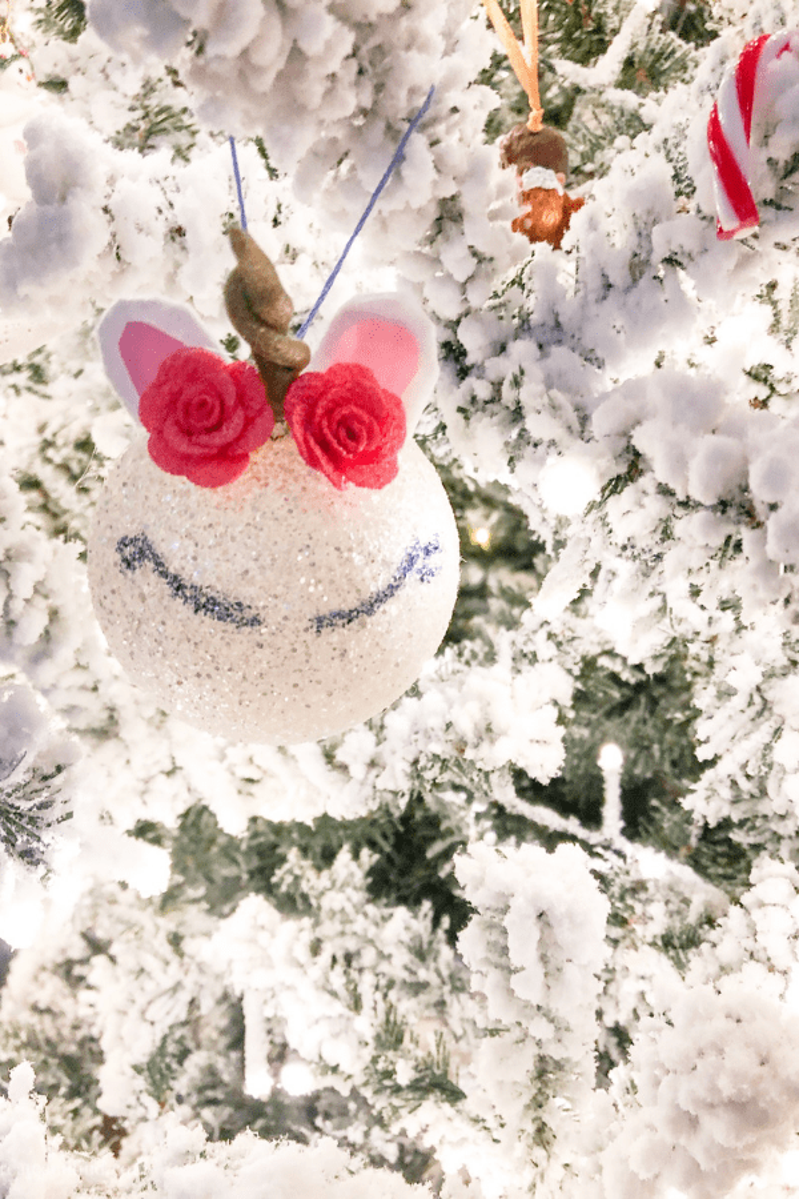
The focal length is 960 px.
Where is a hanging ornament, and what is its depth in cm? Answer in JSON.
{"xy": [273, 513], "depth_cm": 20.8}
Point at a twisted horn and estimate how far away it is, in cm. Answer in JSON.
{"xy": [264, 319], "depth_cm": 20.2}
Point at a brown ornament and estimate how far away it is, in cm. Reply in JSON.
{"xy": [546, 215], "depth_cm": 25.8}
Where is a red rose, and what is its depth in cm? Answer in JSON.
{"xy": [205, 416], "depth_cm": 19.6}
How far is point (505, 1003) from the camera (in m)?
0.304
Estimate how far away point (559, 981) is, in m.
0.295
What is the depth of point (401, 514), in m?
0.217
